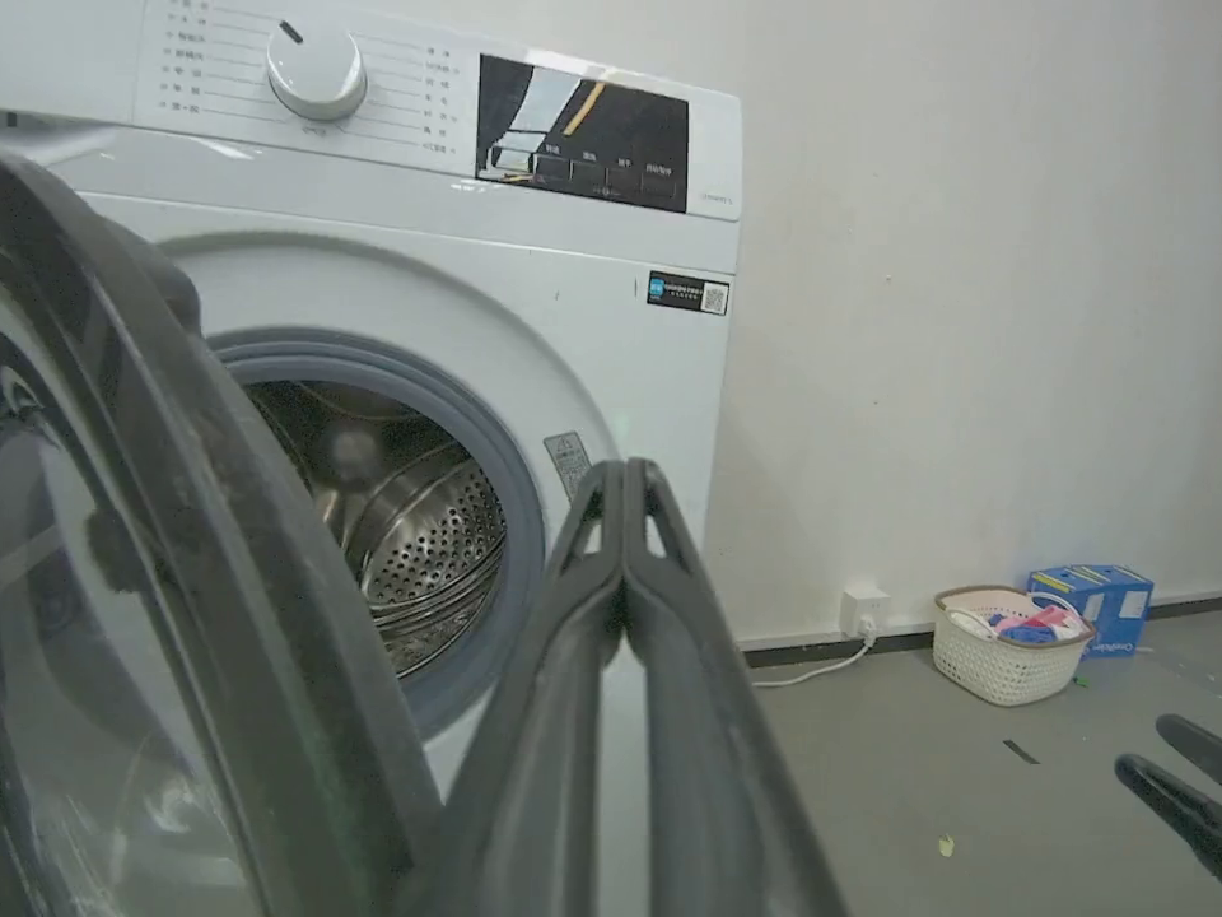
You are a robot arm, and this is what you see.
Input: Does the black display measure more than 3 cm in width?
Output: Yes
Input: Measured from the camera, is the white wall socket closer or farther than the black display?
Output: Farther
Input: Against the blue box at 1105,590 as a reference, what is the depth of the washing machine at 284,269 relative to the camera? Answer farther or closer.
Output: Closer
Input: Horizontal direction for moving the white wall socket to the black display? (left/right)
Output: Left
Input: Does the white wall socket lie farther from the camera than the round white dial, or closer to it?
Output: Farther
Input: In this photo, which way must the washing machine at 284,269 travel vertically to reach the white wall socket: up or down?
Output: Down
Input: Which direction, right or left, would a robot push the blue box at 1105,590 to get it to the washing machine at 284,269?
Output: Left
